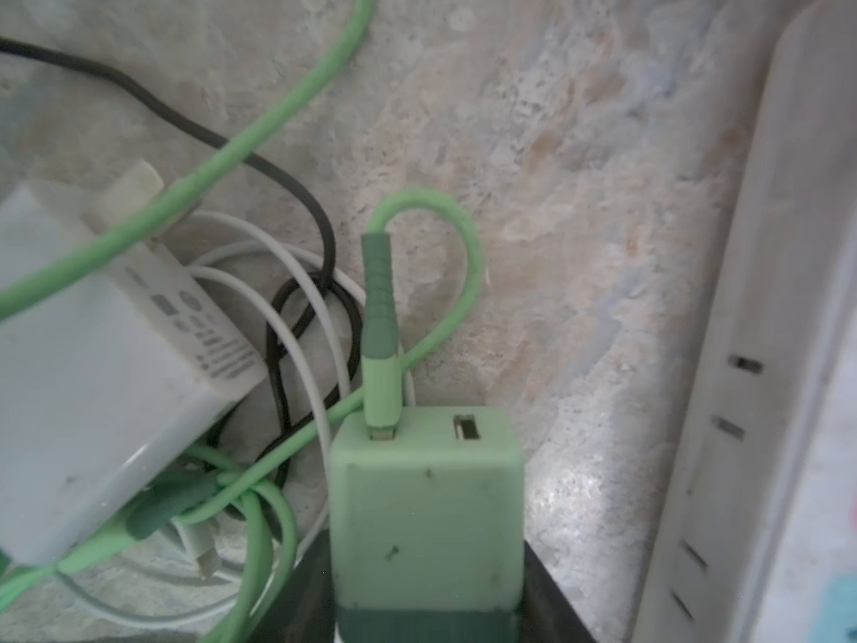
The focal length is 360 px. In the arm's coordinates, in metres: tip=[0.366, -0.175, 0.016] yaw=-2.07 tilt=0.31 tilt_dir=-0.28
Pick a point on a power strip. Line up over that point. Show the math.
Power strip: pixel (787, 389)
Where the gripper would land: (413, 550)
Gap right in the picture ≈ 0.067 m
Gap up in the picture ≈ 0.048 m
Picture right, in the arm's axes = (cos(yaw), sin(yaw)) = (cos(-2.07), sin(-2.07)) = (-0.479, -0.878)
Picture up, in the arm's axes = (-sin(yaw), cos(yaw)) = (0.878, -0.479)
Move = gap right × picture right + gap up × picture up = 0.067 × (-0.479, -0.878) + 0.048 × (0.878, -0.479) = (0.010, -0.082) m
New position = tip + move = (0.366, -0.175) + (0.010, -0.082) = (0.376, -0.257) m
Length of the move = √(0.010² + (-0.082)²) = 0.083 m
Lined up already (within 0.02 m)? 0.083 ≥ 0.02, so no
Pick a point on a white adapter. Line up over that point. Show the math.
White adapter: pixel (58, 379)
Where the gripper would land: (413, 550)
Gap right in the picture ≈ -0.063 m
Gap up in the picture ≈ 0.049 m
Picture right, in the arm's axes = (cos(yaw), sin(yaw)) = (cos(-2.07), sin(-2.07)) = (-0.479, -0.878)
Picture up, in the arm's axes = (-sin(yaw), cos(yaw)) = (0.878, -0.479)
Move = gap right × picture right + gap up × picture up = -0.063 × (-0.479, -0.878) + 0.049 × (0.878, -0.479) = (0.073, 0.032) m
New position = tip + move = (0.366, -0.175) + (0.073, 0.032) = (0.439, -0.143) m
Length of the move = √(0.073² + 0.032²) = 0.080 m
Lined up already (within 0.02 m)? 0.080 ≥ 0.02, so no
